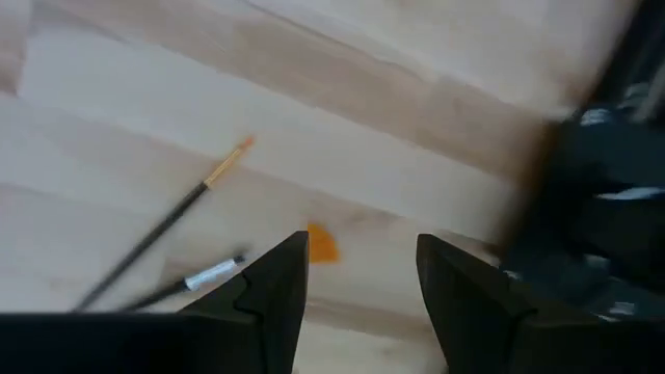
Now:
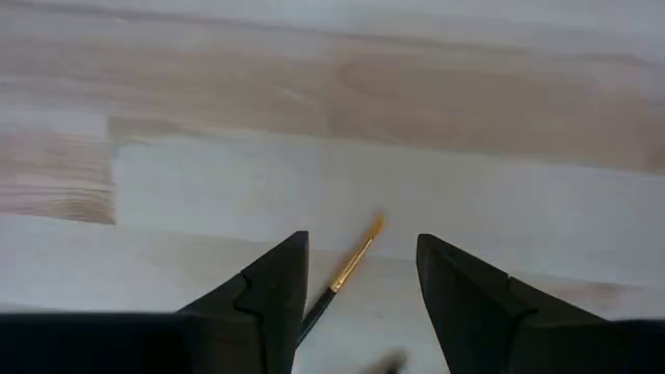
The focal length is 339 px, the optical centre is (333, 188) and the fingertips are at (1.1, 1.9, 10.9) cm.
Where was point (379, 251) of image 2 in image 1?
[244, 162]
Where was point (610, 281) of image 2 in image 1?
[386, 208]
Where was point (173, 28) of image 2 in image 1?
out of view
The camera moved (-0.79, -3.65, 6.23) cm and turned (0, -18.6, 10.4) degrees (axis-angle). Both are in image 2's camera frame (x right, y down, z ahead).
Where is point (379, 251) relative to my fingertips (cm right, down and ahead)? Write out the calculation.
Match in image 1: (244, 162)
Lens distortion: small
Corrected for the turn = (244, 162) rotated by (0, 18.6, -10.4) degrees = (352, 169)
Parallax in y = 169 - 251 = -82 px
Pixels from centre = 169 - 188 = -19 px
Depth = (focal length * move down - pixels from centre * move ahead) / parallax = (339 * (-3.65) - (-19) * 6.23) / (-82) = (-1237.35 - (-118.37)) / (-82) = -1118.98 / (-82) = 13.6 cm
Right of the camera = (x - centre x) * depth / focal length = (379 - 333) * 13.6 / 339 = 1.8 cm
Down from the camera = (y - centre y) * depth / focal length = (251 - 188) * 13.6 / 339 = 2.5 cm
From the fingertips = (right, down, depth) - fingertips = (1.8, 2.5, 13.6) - (1.1, 1.9, 10.9) = (0.7, 0.6, 2.7) cm
Between the fingers? no
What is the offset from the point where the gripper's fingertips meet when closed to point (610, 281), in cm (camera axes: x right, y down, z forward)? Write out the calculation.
Match in image 1: (386, 208)
Lens distortion: small
Corrected for the turn = (386, 208) rotated by (0, 18.6, -10.4) degrees = (512, 188)
Parallax in x = 512 - 610 = -98 px
Pixels from centre = 512 - 333 = 179 px
Depth = (focal length * move right - pixels from centre * move ahead) / parallax = (339 * (-0.79) - 179 * 6.23) / (-98) = (-267.81 - 1115.17) / (-98) = -1382.98 / (-98) = 14.1 cm
Right of the camera ≈ 11.7 cm
Down from the camera ≈ 3.9 cm
From the fingertips = (right, down, depth) - fingertips = (11.7, 3.9, 14.1) - (1.1, 1.9, 10.9) = (10.6, 2.0, 3.2) cm
Between the fingers? no
